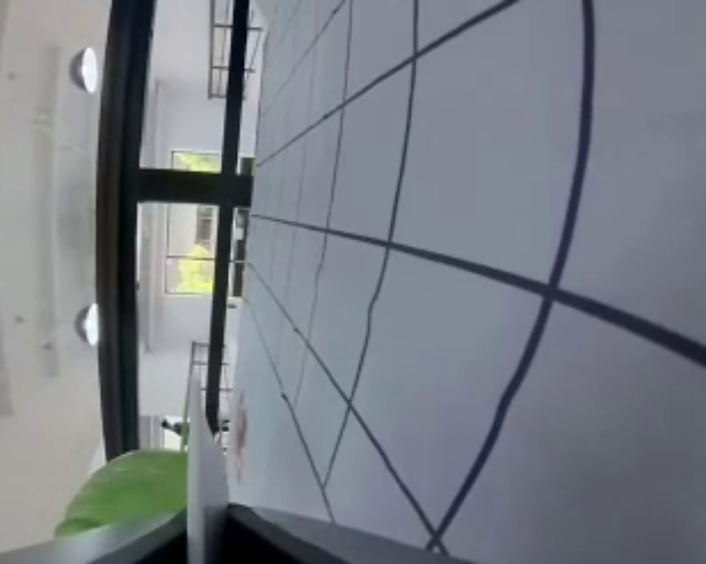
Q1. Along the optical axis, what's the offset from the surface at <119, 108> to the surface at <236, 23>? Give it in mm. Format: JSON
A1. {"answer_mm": 76}

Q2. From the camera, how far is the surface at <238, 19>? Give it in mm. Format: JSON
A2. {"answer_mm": 560}

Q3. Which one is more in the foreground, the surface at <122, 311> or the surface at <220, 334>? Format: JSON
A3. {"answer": "surface at <122, 311>"}

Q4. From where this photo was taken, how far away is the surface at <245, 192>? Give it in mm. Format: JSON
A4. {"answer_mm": 596}

